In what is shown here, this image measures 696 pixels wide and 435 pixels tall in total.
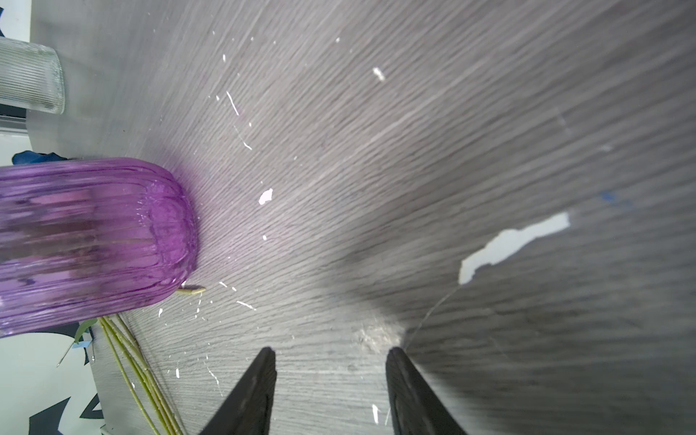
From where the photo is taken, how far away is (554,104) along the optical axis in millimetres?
66

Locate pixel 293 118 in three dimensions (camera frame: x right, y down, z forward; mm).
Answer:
(-20, -46, 119)

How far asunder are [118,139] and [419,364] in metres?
0.34

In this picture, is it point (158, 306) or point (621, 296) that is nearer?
point (621, 296)

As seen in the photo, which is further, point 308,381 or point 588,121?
point 308,381

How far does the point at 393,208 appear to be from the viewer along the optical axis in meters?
0.10

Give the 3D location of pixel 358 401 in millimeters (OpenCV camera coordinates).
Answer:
(12, 83, 118)

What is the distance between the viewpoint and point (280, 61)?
11.9 cm

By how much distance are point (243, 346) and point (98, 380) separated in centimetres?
61.2

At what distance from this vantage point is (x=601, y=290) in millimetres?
65

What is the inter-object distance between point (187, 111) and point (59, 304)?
134 mm

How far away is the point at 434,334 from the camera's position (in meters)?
0.09

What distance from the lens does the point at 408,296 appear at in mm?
97

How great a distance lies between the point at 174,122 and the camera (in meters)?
0.19

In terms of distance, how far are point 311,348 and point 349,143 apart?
0.10 meters

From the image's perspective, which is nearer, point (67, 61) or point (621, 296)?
point (621, 296)

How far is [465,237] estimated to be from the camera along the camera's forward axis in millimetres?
82

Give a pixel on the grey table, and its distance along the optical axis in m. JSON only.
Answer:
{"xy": [489, 112], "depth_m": 0.074}
